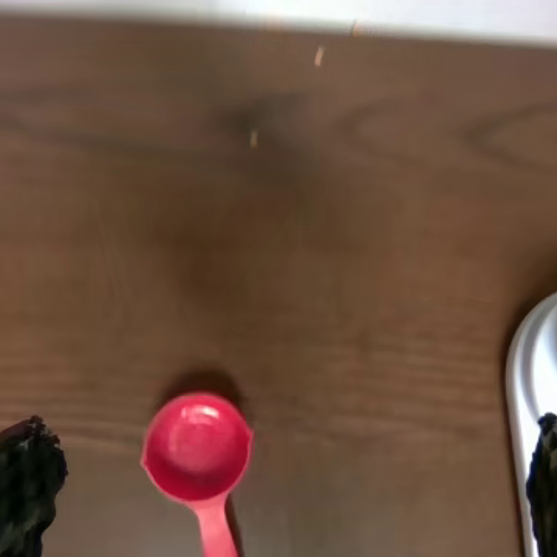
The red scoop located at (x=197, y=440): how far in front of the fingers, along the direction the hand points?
About 6.7 in

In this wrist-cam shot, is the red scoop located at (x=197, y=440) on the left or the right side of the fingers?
Left

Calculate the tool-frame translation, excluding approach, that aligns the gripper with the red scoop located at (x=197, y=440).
Left by 2.5 in and down by 6.3 in

